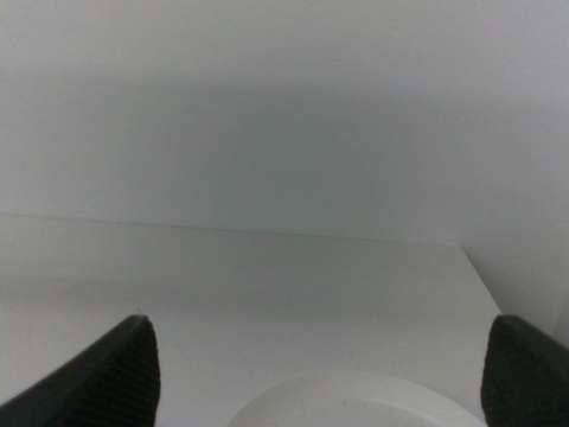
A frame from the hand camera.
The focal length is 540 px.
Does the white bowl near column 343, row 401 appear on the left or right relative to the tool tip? Easy: right.
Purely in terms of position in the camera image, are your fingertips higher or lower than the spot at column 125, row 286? In the camera image, the fingertips appear lower than the spot at column 125, row 286.
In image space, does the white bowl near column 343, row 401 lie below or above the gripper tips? In the shot, the white bowl near column 343, row 401 is below the gripper tips.
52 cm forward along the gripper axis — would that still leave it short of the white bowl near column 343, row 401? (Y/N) N
